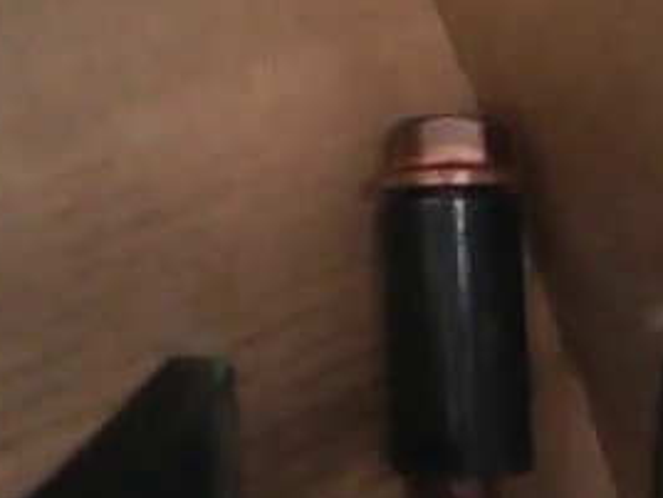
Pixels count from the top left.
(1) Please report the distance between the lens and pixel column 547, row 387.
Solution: The camera is 17.8 cm from pixel column 547, row 387.
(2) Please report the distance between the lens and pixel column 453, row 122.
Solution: The camera is 15.9 cm from pixel column 453, row 122.
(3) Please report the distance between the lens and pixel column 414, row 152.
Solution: The camera is 15.8 cm from pixel column 414, row 152.
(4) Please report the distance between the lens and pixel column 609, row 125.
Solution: The camera is 14.3 cm from pixel column 609, row 125.
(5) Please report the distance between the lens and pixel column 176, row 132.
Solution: The camera is 16.1 cm from pixel column 176, row 132.
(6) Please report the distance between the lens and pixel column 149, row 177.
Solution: The camera is 15.9 cm from pixel column 149, row 177.
